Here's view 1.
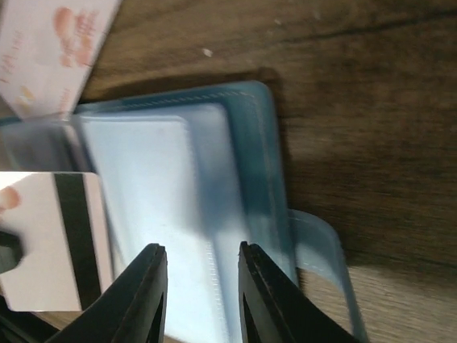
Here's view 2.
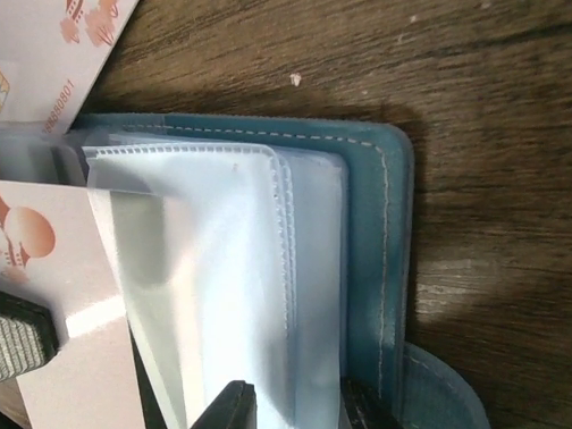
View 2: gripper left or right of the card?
right

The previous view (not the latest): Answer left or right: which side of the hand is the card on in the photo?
left

